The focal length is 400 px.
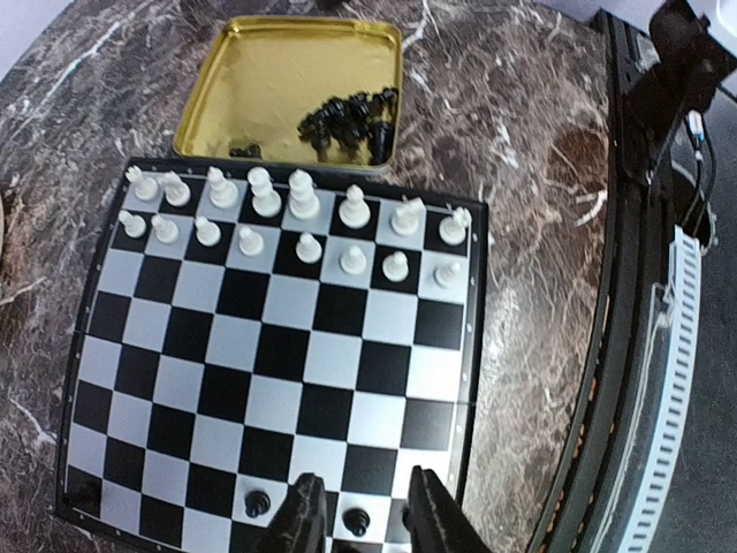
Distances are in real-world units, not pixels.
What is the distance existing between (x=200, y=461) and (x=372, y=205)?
0.659 feet

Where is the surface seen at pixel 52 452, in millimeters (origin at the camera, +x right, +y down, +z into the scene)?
(-233, 132, 218)

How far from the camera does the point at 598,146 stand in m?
0.318

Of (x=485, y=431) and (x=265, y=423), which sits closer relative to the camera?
(x=265, y=423)

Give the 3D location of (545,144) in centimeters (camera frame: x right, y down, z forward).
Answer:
(16.6, -11.9, 31.2)

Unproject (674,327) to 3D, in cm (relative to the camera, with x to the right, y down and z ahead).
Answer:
(27.6, 4.3, 26.8)

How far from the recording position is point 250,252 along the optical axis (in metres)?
0.248

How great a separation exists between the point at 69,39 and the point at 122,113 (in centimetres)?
19.7

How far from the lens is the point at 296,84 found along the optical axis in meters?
0.311

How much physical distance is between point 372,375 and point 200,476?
126mm

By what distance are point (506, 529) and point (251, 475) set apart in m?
0.177

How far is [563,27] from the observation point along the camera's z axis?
0.371m

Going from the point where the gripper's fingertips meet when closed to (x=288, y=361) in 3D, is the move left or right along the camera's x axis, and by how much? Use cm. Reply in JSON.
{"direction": "left", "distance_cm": 4.5}

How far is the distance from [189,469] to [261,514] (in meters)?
0.053

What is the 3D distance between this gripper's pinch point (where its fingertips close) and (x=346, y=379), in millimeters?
141

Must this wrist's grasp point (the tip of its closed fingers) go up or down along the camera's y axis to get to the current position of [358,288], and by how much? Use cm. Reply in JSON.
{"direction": "up", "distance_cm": 4.7}

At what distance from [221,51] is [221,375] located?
0.966ft

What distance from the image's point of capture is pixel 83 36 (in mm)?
333

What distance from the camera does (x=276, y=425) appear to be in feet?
0.730

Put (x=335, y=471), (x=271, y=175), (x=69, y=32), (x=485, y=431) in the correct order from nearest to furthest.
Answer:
(x=335, y=471), (x=485, y=431), (x=271, y=175), (x=69, y=32)

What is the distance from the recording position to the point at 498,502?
230mm

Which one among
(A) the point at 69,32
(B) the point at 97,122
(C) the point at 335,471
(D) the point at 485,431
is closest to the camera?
(C) the point at 335,471

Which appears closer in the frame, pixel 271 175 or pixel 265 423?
pixel 265 423

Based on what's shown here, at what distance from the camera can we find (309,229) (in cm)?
25.8

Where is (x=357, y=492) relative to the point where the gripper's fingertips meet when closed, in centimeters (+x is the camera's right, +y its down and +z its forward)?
(-0.3, 7.4, 12.2)

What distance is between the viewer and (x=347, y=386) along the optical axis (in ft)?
0.761

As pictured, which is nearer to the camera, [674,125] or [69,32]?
[674,125]
